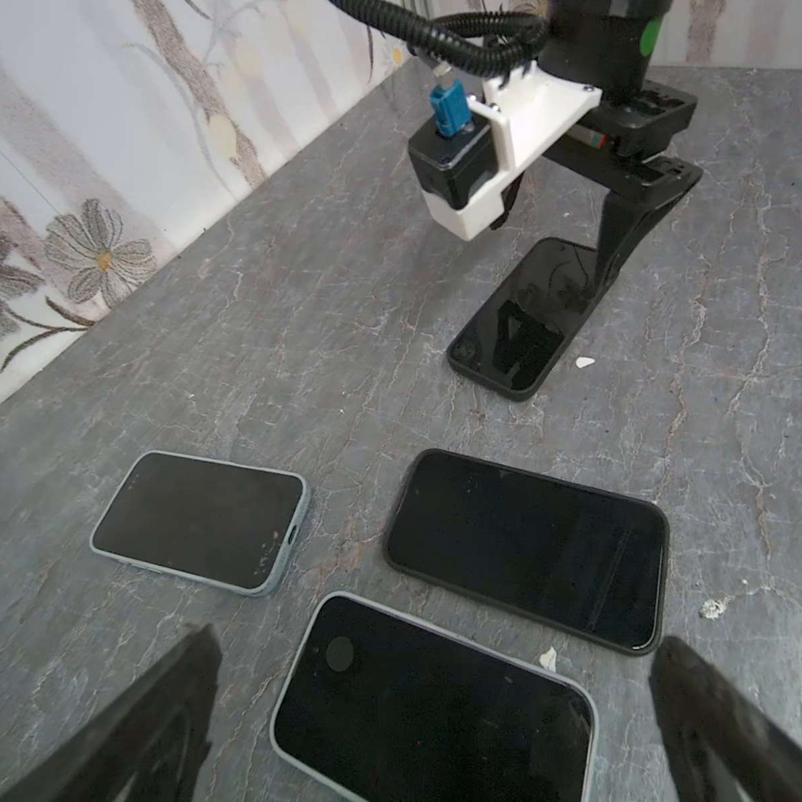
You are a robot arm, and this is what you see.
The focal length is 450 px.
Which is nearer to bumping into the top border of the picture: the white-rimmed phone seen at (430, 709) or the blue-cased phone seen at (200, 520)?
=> The blue-cased phone.
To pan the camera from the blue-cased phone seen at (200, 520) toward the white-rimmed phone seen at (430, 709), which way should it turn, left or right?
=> Right.
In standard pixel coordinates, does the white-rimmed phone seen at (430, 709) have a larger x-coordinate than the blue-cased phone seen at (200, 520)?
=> Yes.
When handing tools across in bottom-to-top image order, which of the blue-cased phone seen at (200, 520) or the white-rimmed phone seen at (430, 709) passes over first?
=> The white-rimmed phone.
